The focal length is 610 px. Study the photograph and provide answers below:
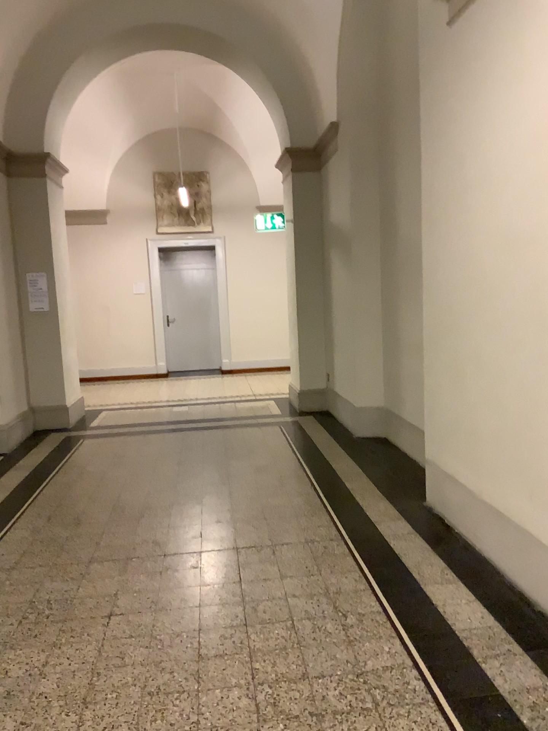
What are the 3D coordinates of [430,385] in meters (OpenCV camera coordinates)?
(0.99, 0.17, 3.80)

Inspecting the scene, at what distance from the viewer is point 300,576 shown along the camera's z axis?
298 centimetres

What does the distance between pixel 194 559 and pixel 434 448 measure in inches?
65.1

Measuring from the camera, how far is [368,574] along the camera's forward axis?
2.97 metres

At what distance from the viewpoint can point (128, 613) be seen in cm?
269

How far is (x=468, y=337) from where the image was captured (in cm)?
326

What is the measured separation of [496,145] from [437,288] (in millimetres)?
1037

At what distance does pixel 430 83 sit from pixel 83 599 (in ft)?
11.2

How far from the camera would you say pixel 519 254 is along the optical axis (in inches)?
103

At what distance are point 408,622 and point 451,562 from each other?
62 cm

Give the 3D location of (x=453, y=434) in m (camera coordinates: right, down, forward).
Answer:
(1.06, 0.45, 3.57)

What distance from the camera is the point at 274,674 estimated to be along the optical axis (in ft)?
7.36

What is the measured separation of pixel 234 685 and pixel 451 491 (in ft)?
6.26

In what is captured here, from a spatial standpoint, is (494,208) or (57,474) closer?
(494,208)

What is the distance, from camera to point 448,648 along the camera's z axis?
234 cm

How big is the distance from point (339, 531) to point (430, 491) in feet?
2.29

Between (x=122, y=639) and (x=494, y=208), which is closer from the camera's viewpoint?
(x=122, y=639)

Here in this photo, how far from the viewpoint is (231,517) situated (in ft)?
12.5

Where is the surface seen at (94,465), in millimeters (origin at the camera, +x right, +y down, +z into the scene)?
(-1464, 885, 4988)

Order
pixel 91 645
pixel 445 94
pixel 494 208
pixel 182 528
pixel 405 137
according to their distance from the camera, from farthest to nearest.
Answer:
pixel 405 137
pixel 182 528
pixel 445 94
pixel 494 208
pixel 91 645

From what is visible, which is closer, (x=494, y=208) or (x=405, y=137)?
(x=494, y=208)

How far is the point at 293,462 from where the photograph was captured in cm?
489

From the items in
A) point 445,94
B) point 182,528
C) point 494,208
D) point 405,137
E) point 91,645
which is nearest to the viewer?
point 91,645
